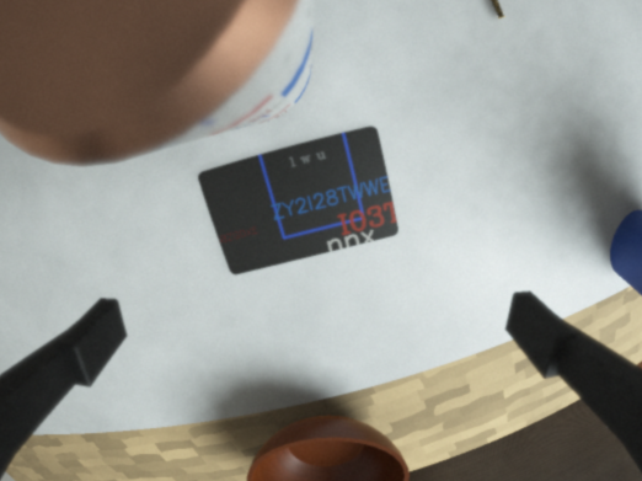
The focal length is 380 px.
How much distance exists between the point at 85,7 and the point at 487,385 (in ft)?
0.86

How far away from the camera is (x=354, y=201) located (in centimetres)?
17.4

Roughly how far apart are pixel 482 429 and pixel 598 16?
281mm

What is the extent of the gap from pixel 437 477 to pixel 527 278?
0.46 meters

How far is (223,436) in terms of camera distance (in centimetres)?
22.7

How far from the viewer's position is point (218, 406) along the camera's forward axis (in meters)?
0.22

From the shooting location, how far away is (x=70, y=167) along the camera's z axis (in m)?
0.16

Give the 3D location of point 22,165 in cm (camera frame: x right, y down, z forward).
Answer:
(-16.7, -4.2, 16.1)

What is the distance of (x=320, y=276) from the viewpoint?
18.7 centimetres

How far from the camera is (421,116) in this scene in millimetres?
162

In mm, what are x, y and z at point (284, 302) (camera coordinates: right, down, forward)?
(-19, 32, 192)

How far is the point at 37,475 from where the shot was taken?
26.1 cm

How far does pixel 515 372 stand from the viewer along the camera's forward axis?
0.22 m

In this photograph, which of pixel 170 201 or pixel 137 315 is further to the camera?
pixel 137 315

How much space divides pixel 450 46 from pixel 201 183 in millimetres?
134
